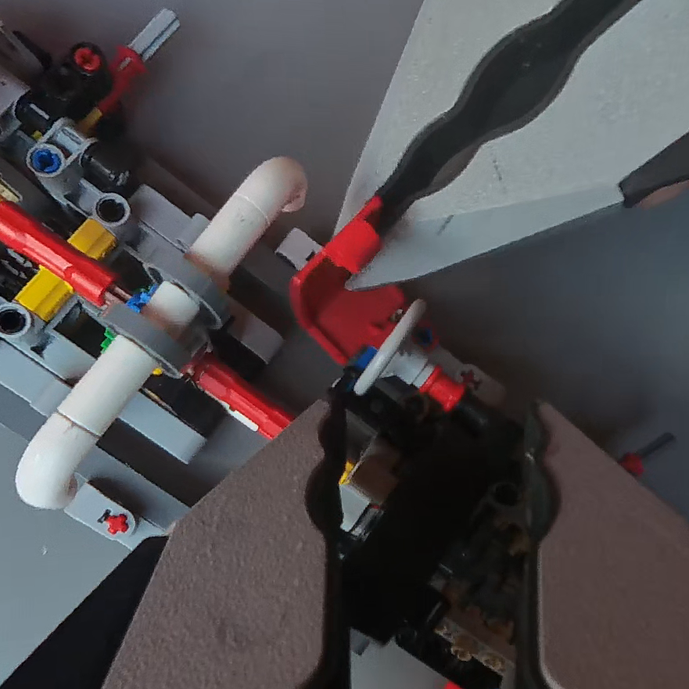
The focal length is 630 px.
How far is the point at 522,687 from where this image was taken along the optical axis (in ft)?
0.218

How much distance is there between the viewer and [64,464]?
0.120 metres

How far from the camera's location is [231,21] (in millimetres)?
202

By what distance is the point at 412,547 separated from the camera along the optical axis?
120mm

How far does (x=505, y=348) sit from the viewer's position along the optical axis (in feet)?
0.619

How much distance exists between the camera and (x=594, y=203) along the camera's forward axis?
126mm

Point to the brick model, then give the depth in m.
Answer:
(9,217), 0.139 m

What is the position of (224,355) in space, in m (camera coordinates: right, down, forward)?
(-0.028, 0.005, 0.166)

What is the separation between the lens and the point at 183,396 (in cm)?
15.8

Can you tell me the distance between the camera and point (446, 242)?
142mm
